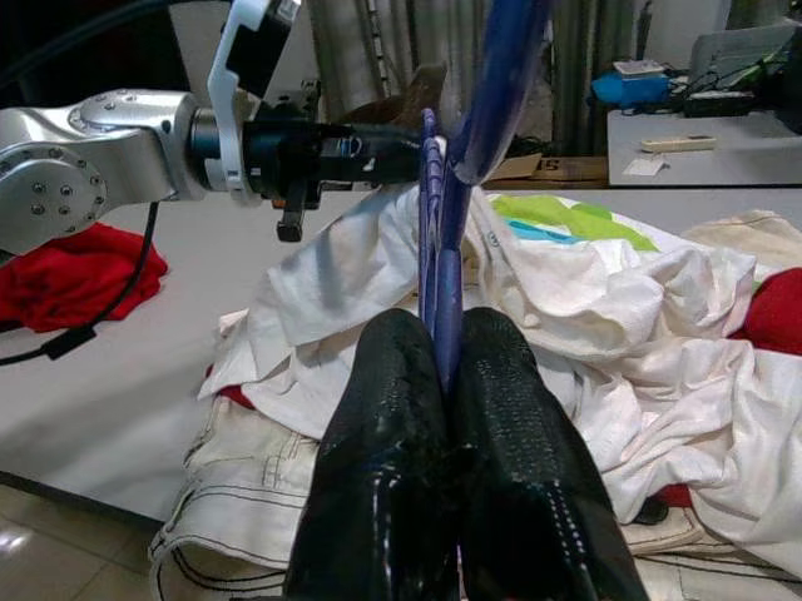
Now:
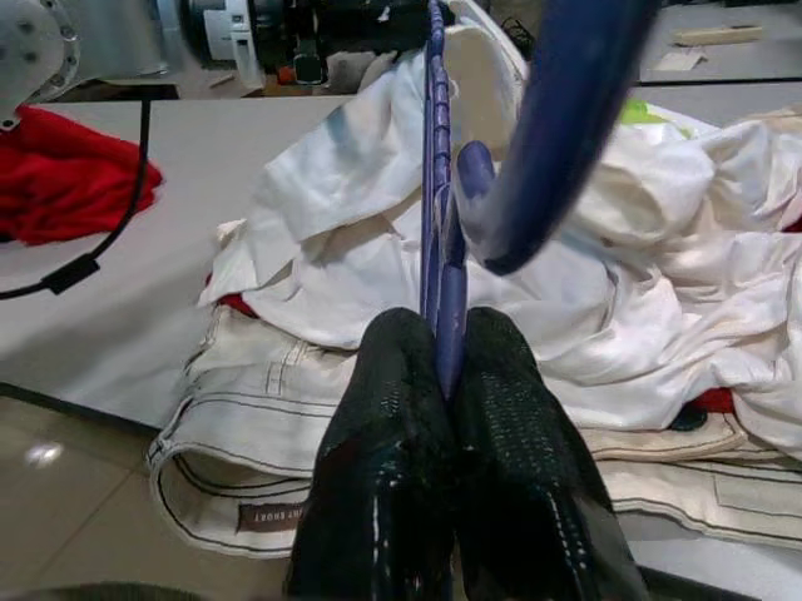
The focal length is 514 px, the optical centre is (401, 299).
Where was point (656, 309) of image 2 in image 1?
[617, 410]
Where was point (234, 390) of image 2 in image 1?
[233, 482]
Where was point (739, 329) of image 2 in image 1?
[692, 429]
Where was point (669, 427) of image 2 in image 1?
[634, 521]
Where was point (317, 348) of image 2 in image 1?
[310, 441]
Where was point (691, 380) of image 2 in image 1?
[650, 476]
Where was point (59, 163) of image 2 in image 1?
[73, 256]
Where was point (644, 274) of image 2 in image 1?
[606, 377]
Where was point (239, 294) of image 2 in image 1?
[239, 386]
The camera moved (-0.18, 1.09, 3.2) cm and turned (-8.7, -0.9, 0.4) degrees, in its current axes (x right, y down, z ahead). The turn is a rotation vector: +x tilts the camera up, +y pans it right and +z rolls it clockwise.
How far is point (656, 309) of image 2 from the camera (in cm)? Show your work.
Same point in image 1: (617, 410)
Lens distortion: small
Corrected for the turn = (617, 410) rotated by (8.7, 0.9, -0.4) degrees = (622, 329)
Shift in x = 622 - 656 = -34 px
Pixels from centre = 622 - 401 = 221 px
Depth = (focal length * move right - pixels from centre * move ahead) / shift = (514 * (-0.18) - 221 * 3.2) / (-34) = (-92.52 - 707.2) / (-34) = -799.72 / (-34) = 23.5 cm
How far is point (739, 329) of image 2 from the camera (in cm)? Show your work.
Same point in image 1: (692, 429)
Lens distortion: small
Corrected for the turn = (692, 429) rotated by (8.7, 0.9, -0.4) degrees = (696, 347)
Shift in x = 696 - 739 = -43 px
Pixels from centre = 696 - 401 = 295 px
Depth = (focal length * move right - pixels from centre * move ahead) / shift = (514 * (-0.18) - 295 * 3.2) / (-43) = (-92.52 - 944) / (-43) = -1036.52 / (-43) = 24.1 cm
